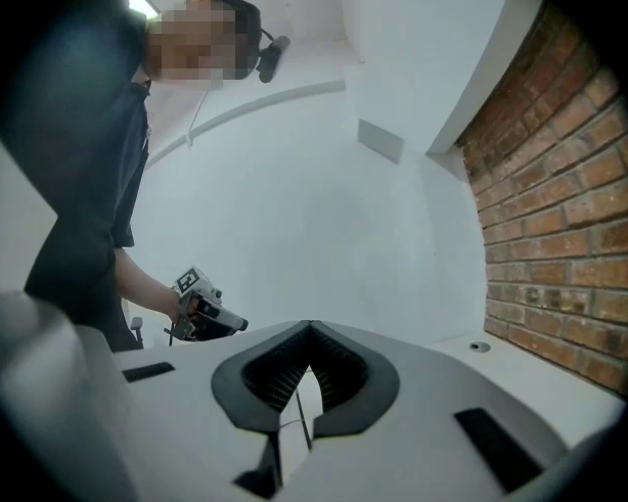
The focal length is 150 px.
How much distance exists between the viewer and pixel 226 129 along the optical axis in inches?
33.50

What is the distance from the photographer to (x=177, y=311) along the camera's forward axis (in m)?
0.244

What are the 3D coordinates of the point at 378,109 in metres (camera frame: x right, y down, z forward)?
(0.280, -0.610, 0.496)

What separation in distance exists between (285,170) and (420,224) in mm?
660

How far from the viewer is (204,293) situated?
29.8 centimetres

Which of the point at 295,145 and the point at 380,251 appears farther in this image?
the point at 295,145

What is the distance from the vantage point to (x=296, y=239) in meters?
0.680

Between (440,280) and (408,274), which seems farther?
(408,274)

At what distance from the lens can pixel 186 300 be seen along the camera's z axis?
10.03 inches

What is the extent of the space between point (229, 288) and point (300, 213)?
0.524 m

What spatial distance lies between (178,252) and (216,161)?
65.3 centimetres

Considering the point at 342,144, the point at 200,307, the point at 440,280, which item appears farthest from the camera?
the point at 342,144

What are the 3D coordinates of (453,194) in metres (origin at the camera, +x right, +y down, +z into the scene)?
(0.487, -0.195, 0.411)

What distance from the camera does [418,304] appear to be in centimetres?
53.3

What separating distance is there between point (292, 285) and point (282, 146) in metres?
0.731

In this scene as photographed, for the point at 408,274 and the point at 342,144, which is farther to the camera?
the point at 342,144

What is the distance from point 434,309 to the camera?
16.26 inches

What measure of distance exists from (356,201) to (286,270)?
0.428 metres

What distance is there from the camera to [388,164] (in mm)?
623

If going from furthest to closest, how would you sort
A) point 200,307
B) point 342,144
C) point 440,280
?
point 342,144 → point 440,280 → point 200,307

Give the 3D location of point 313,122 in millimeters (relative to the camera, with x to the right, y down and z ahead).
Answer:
(-4, -729, 723)

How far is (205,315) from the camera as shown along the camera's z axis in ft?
0.854

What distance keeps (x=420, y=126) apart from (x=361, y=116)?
0.824ft
